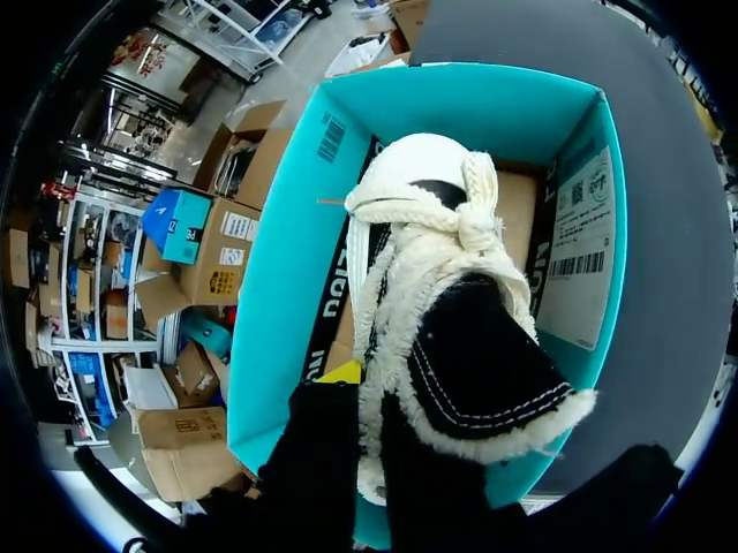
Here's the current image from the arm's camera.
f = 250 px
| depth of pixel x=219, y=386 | 1.015 metres |
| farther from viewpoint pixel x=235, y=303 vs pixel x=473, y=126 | pixel x=235, y=303 |
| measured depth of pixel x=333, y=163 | 0.194 metres |
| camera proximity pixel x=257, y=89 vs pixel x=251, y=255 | pixel x=251, y=255 |
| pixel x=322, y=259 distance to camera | 0.213 metres |
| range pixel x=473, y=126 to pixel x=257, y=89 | 2.906 metres |
